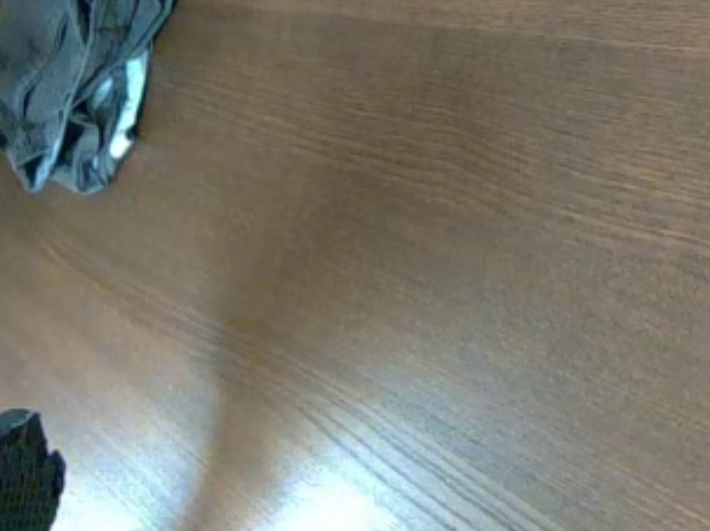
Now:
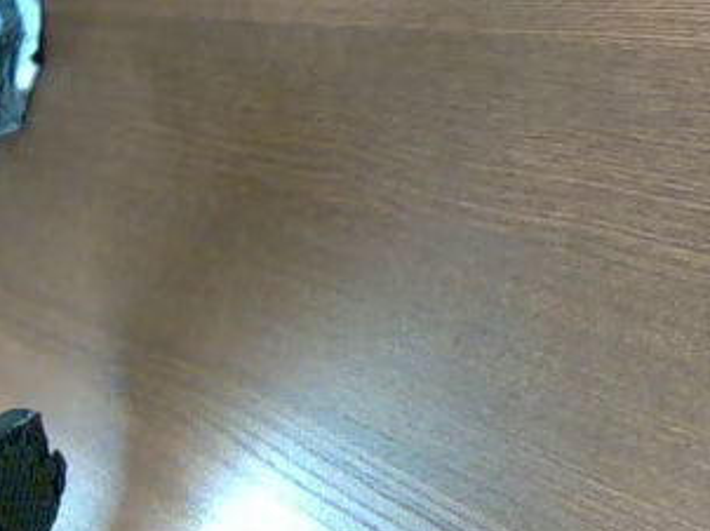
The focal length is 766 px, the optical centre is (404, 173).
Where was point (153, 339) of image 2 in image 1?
[248, 321]
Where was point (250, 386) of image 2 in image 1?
[339, 376]
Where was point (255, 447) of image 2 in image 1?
[339, 437]
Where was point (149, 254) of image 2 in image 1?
[250, 239]
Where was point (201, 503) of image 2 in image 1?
[282, 486]
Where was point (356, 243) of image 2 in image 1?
[456, 244]
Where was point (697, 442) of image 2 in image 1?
out of view
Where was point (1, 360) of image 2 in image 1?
[102, 328]
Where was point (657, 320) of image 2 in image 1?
out of view
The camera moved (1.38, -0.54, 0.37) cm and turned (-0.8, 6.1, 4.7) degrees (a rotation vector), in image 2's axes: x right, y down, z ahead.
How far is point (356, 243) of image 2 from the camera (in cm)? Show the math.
Same point in image 1: (456, 244)
Lens distortion: small
Corrected for the turn = (456, 244) rotated by (0.8, -6.1, -4.7) degrees = (380, 232)
Parallax in x = 380 - 356 = 24 px
Pixels from centre = 380 - 404 = -24 px
Depth = (focal length * move right - pixels from centre * move ahead) / parallax = (766 * 1.38 - (-24) * 0.37) / 24 = (1057.08 - (-8.88)) / 24 = 1065.96 / 24 = 44.4 cm
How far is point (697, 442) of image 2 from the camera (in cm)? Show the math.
Same point in image 1: out of view, so can't triangulate
Estimated depth ~ 32.2 cm
